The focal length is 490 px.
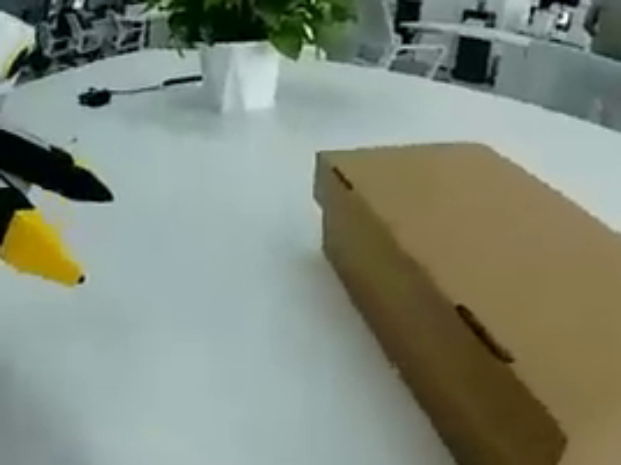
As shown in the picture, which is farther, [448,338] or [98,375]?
[98,375]

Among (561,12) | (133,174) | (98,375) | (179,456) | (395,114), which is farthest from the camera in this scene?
(561,12)

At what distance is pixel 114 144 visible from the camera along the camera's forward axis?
735 millimetres

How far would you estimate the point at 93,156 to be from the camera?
696mm

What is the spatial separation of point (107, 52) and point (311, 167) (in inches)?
226.93

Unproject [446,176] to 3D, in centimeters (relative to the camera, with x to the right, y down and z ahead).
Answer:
(9.6, -4.1, 34.4)

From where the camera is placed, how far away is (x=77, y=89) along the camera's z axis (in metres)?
1.200

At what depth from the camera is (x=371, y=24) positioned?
107.51 inches

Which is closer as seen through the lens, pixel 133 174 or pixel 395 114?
pixel 133 174

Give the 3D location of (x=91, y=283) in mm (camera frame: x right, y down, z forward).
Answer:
(-196, 37, 402)

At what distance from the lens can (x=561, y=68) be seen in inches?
46.64

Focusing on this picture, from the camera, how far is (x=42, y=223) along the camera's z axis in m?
0.233

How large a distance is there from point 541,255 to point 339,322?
0.506ft

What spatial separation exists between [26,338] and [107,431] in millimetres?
135

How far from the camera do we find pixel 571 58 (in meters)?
1.163

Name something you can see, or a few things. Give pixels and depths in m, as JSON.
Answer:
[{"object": "shoe box", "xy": [522, 318], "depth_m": 0.199}]

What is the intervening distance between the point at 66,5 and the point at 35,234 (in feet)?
21.106

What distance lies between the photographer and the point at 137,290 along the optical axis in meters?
0.390
